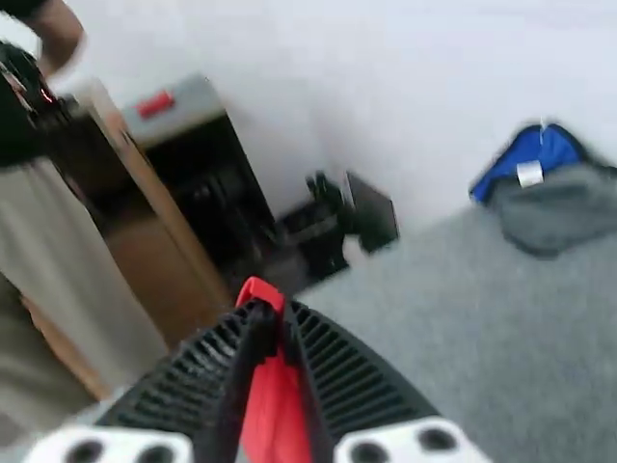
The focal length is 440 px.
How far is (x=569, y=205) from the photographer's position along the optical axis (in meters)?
0.469

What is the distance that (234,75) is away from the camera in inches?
57.24

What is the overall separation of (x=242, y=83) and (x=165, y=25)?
0.972ft

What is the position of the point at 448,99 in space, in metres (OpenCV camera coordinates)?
(0.258, -0.225, 0.780)

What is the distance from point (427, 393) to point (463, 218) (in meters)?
0.214

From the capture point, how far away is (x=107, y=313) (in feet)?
2.816

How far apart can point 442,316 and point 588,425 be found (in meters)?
0.158

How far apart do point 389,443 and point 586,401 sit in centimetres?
35.7

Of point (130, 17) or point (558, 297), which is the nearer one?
point (558, 297)

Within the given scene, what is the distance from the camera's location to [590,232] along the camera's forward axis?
1.436 feet

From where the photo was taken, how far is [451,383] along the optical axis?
41.4cm

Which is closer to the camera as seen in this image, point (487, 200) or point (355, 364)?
point (355, 364)

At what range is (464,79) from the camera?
71.7cm

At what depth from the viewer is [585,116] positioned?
53.7cm

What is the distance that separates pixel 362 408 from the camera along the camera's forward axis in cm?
8.6

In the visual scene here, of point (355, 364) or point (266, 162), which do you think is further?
point (266, 162)

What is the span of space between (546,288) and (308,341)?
1.273 feet

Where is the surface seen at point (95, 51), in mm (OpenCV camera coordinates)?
(-651, -549, 1380)

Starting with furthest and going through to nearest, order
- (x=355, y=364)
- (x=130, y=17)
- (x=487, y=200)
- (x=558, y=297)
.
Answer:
(x=130, y=17), (x=487, y=200), (x=558, y=297), (x=355, y=364)

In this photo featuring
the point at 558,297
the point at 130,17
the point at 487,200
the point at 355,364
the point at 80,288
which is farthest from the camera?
the point at 130,17

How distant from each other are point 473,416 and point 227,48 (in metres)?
1.322

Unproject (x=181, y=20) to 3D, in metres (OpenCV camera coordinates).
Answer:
(-0.388, -0.657, 1.403)

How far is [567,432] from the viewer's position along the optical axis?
340mm
